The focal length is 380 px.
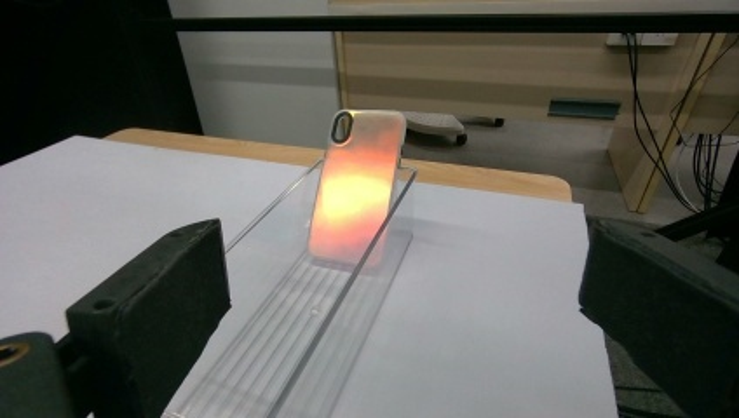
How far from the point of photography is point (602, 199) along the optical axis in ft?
4.93

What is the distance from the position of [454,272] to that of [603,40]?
3.863 ft

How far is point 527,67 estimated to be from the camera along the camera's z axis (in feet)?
4.15

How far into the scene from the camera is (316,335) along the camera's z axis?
0.641 ft

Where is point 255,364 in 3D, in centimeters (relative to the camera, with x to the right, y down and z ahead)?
(-8.0, 11.1, 26.5)

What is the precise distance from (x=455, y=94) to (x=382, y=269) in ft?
4.13

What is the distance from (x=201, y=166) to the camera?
1.768 feet

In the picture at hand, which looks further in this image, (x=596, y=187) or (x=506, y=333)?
(x=596, y=187)

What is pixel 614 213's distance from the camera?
1424 mm

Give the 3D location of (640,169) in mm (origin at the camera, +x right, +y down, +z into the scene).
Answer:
(1013, -142, 1399)

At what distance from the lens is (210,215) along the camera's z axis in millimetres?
432

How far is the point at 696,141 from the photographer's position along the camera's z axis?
1241mm

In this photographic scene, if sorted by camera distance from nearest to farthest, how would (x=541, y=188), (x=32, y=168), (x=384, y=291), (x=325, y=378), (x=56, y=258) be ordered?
(x=325, y=378) → (x=384, y=291) → (x=56, y=258) → (x=541, y=188) → (x=32, y=168)

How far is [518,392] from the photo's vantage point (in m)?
0.24

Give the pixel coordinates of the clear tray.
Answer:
[297, 340]

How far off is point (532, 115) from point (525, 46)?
24.5cm

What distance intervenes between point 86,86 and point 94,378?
1.58 metres

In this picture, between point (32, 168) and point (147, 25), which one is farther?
point (147, 25)
